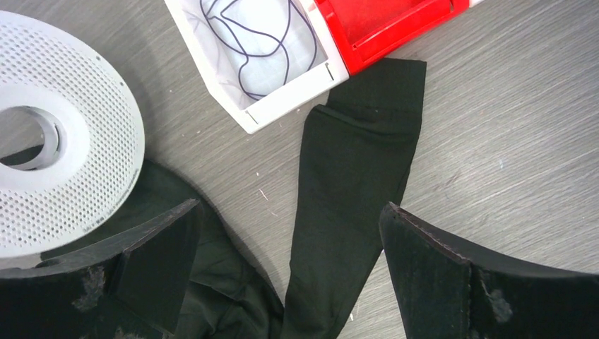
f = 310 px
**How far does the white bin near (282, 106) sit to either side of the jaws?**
Left: 1.0 cm

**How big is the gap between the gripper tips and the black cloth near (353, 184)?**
Roughly 19.1 cm

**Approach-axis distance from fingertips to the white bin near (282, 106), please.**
Roughly 17.1 cm

